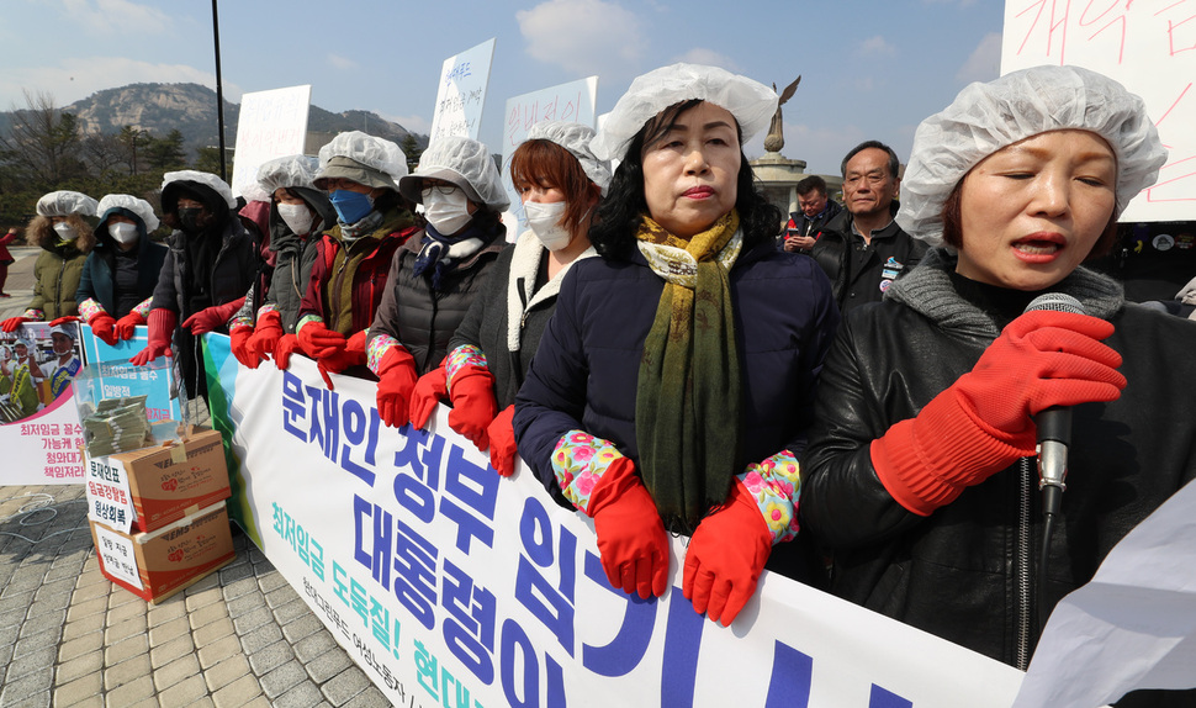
How far off is the red rubber glove at column 996, row 407 from whoever took this picture? Use a full sentence.
In this image, the depth of the red rubber glove at column 996, row 407 is roughly 0.701 metres.
How far does the camera sit from the cardboard box at column 159, row 481? Use a full sentence.
Measured from the camera, the cardboard box at column 159, row 481 is 2.107 metres away.
Give the depth of the floral patterned glove cuff at column 776, row 492 relative to the camera. Use a full sentence.
The distance from the camera to the floral patterned glove cuff at column 776, row 492 is 0.954 metres.
Estimate the camera's range to the black microphone at column 1053, row 421. Use a full sentence.
By my estimate, the black microphone at column 1053, row 421 is 0.670 metres from the camera.
which one closer to camera, the surface at column 179, row 302 or the surface at column 396, row 444? Use a full sentence.
The nearer to the camera, of the surface at column 179, row 302 and the surface at column 396, row 444, is the surface at column 396, row 444.
Estimate the true distance between the red rubber glove at column 996, row 407 and the cardboard box at column 159, row 481. Use a full sentence.
The real-world distance between the red rubber glove at column 996, row 407 and the cardboard box at column 159, row 481 is approximately 2.341 metres.
I need the actual distance from the floral patterned glove cuff at column 776, row 492 to the black microphone at column 1053, row 421, not the on-screen one. Use a full sentence.
The direct distance between the floral patterned glove cuff at column 776, row 492 and the black microphone at column 1053, row 421 works out to 0.376 metres.
What's the range from the camera to the surface at column 1190, row 381? Use a full sentence.
By my estimate, the surface at column 1190, row 381 is 0.751 metres from the camera.
